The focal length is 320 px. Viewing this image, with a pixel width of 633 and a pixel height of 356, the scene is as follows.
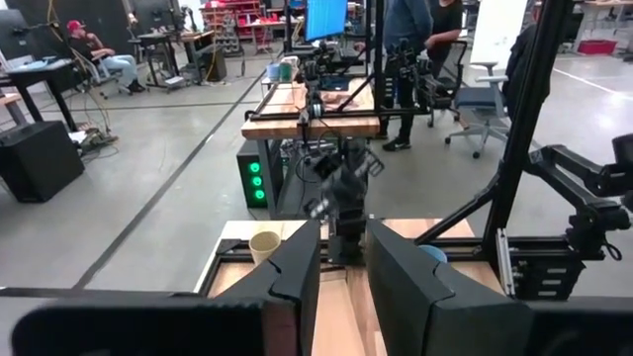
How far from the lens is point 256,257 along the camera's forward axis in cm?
75.7

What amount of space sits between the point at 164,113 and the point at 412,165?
3769 millimetres

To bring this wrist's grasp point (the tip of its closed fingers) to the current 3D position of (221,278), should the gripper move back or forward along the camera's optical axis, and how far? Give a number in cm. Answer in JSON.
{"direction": "forward", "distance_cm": 73.6}

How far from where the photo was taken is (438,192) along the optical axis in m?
2.60

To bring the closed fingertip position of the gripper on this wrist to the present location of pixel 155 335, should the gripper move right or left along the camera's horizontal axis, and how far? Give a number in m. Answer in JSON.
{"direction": "left", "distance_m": 0.028}

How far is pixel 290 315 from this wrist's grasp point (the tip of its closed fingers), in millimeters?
63

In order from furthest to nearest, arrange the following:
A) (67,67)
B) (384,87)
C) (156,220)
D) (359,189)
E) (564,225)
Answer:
(67,67)
(156,220)
(564,225)
(384,87)
(359,189)

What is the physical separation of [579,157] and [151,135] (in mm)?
4345

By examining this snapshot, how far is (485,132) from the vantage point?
3104 mm

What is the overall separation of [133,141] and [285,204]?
8.542 feet

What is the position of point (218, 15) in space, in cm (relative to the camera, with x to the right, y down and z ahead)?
(-179.0, -294.8, 567.1)

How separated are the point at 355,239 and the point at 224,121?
3.93 m

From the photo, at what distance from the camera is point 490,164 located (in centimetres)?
292.3

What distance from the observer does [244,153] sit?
7.691 ft

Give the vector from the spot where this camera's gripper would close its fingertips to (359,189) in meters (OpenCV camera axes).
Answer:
(0.074, -0.001, 0.552)

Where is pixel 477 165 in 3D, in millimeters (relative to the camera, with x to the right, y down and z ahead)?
(1452, -138, 2922)

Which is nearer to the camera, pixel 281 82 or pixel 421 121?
pixel 281 82

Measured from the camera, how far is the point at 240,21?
583.7cm

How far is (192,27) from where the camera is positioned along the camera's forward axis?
5.45 m

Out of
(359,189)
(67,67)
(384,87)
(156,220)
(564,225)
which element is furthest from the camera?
(67,67)

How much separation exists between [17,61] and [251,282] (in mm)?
4567

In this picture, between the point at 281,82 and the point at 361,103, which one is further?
the point at 281,82

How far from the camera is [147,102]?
5320 millimetres

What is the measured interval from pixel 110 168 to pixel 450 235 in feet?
11.74

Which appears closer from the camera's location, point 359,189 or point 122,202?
point 359,189

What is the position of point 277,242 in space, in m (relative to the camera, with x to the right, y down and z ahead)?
(-0.100, 0.151, 0.783)

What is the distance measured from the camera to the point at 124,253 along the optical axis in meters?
2.24
